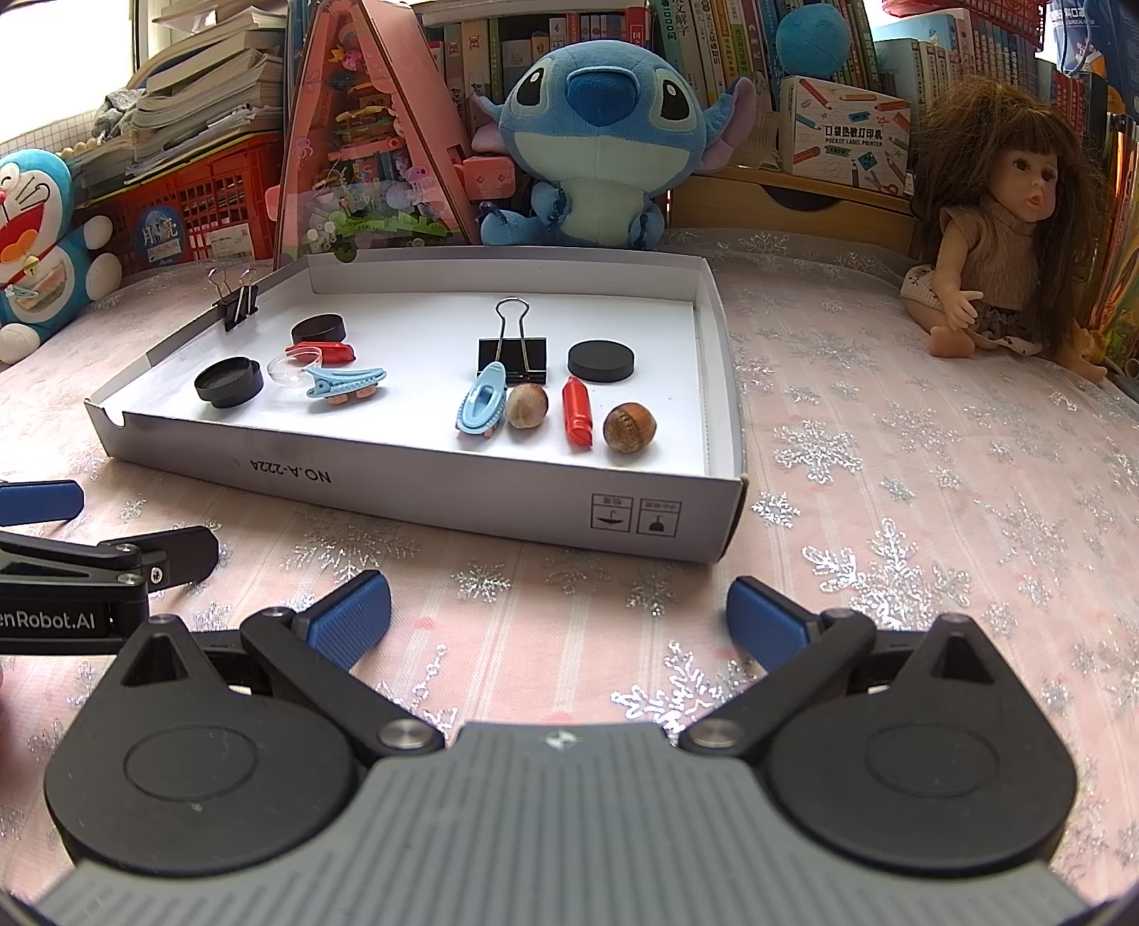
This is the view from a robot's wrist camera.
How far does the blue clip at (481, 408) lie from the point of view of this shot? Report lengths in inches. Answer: I'd estimate 8.7 inches.
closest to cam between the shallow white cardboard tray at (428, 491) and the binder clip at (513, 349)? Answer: The shallow white cardboard tray is closer to the camera.
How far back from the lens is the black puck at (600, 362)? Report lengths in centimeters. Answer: It's about 25.6 centimeters away.
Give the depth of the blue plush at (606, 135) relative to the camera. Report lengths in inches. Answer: Somewhere near 11.9 inches.
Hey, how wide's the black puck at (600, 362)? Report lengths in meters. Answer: About 0.032 meters, judging by the image.
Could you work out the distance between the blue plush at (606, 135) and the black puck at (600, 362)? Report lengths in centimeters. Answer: The distance is about 16.9 centimeters.
